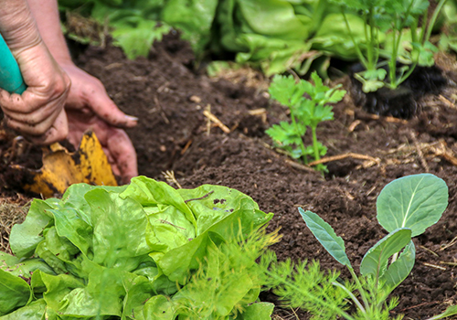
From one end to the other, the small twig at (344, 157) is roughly 93mm.
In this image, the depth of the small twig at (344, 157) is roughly 912mm.
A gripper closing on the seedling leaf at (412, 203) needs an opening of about 77mm.
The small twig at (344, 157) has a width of 6mm.
